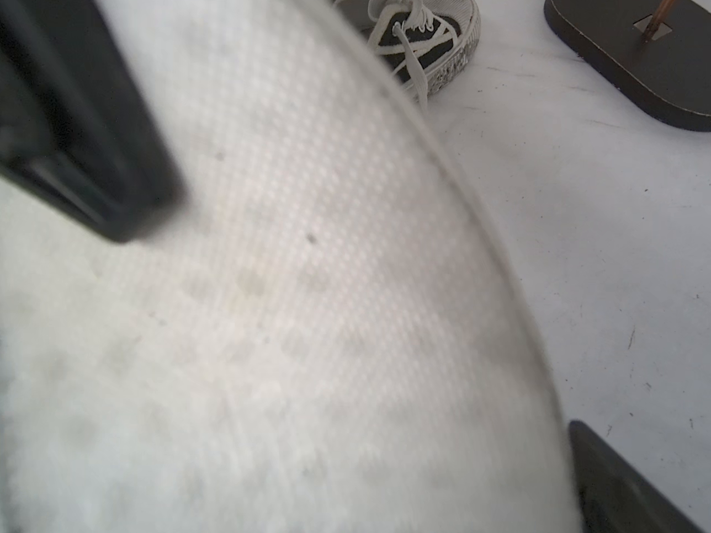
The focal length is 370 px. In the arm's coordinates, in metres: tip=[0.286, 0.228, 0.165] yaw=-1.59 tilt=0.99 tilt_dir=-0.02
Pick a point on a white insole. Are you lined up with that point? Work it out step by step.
White insole: at (274, 276)
Where the gripper would land, going straight down: (388, 456)
Offset right in the image ≈ -0.018 m
Offset up in the image ≈ 0.020 m
Image right, in the arm's axes = (cos(yaw), sin(yaw)) = (cos(-1.59), sin(-1.59)) = (-0.019, -1.000)
Image up, in the arm's axes = (-sin(yaw), cos(yaw)) = (1.000, -0.019)
Move = offset right * image right + offset up * image up = -0.018 * (-0.019, -1.000) + 0.020 * (1.000, -0.019) = (0.020, 0.018) m
New position = tip + move = (0.286, 0.228) + (0.020, 0.018) = (0.306, 0.246) m
Distance to move = sqrt(0.020^2 + 0.018^2) = 0.027 m
Lined up (within 0.02 m)? 0.027 >= 0.02, so no
